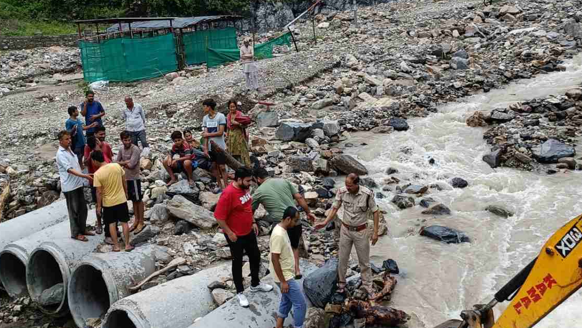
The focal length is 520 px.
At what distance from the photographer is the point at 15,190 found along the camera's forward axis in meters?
9.66

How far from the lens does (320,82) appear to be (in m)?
16.4

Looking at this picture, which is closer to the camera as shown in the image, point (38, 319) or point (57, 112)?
point (38, 319)

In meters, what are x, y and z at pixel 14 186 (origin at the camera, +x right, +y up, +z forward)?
(-5.29, -0.43, 9.89)

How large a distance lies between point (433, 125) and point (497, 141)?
1.97m

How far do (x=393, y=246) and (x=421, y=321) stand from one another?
6.34 feet

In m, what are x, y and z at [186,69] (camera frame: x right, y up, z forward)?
(-4.12, 3.70, 20.37)

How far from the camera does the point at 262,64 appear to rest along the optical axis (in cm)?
1896

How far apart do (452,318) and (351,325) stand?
1.53m

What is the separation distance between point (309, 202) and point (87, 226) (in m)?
3.49

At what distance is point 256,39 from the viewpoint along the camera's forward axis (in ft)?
95.2

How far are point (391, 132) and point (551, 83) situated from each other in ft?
17.6

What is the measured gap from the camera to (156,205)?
775 cm

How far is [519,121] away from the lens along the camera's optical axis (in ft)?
39.5

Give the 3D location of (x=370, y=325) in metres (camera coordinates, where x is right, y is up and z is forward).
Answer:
(0.81, -1.64, 5.30)

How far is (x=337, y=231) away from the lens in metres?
7.75

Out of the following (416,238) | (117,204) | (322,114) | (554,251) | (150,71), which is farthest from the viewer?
(150,71)

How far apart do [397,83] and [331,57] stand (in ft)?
13.0

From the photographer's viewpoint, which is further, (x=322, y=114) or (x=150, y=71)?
(x=150, y=71)

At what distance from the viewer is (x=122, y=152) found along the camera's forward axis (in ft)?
23.5

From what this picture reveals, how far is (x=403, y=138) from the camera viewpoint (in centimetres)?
1231

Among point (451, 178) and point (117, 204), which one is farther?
point (451, 178)

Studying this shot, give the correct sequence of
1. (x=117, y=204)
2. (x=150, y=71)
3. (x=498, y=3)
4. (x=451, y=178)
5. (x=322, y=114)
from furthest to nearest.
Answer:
1. (x=498, y=3)
2. (x=150, y=71)
3. (x=322, y=114)
4. (x=451, y=178)
5. (x=117, y=204)
